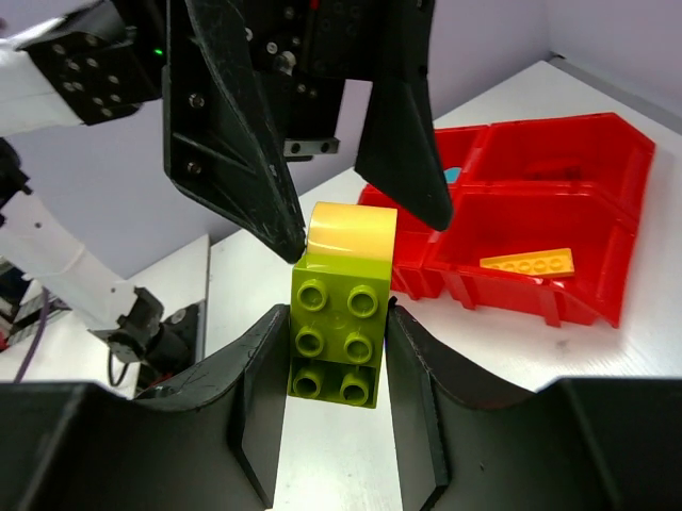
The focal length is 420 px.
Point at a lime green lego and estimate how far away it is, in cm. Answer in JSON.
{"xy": [339, 293], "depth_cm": 13.3}
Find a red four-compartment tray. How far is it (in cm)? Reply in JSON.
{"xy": [548, 183], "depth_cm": 43.7}
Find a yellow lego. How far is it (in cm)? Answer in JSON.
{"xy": [548, 263], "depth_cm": 45.6}
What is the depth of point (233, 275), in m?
0.740
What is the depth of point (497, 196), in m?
0.465
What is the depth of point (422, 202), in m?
0.208
